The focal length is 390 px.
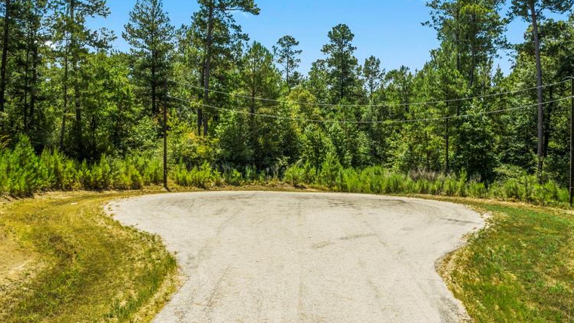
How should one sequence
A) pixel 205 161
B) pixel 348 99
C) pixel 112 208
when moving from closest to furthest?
pixel 112 208 → pixel 205 161 → pixel 348 99

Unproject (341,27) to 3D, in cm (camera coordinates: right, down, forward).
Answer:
(755, -1854, 5222)

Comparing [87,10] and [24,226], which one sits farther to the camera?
[87,10]

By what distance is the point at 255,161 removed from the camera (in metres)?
34.4

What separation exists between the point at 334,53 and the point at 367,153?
1936cm

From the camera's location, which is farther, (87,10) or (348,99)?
(348,99)

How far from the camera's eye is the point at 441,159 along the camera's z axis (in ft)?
116

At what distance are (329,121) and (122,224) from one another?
27.9m

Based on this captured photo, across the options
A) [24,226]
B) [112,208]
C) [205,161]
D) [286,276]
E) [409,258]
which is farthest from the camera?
[205,161]

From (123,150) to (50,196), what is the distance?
517 inches

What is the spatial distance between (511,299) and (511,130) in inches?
1301

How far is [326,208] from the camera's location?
63.9 feet

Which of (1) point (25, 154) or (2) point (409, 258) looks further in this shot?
(1) point (25, 154)

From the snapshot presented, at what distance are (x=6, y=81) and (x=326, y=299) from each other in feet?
115

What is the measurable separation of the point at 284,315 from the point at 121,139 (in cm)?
2911

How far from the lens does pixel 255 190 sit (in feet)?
93.3

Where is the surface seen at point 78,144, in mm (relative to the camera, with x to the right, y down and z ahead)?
(-16009, -1359, 30655)

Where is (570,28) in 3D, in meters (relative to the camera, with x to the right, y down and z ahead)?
(24.58, -11.52, 31.71)

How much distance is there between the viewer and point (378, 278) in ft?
30.9

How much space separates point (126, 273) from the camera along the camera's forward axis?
9.53m

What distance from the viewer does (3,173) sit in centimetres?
1818

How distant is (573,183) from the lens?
24805 millimetres

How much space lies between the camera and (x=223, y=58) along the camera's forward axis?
3656 cm
